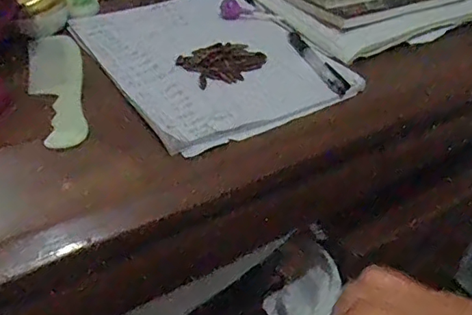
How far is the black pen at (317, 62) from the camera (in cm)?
54.8
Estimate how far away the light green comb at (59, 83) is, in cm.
50.8
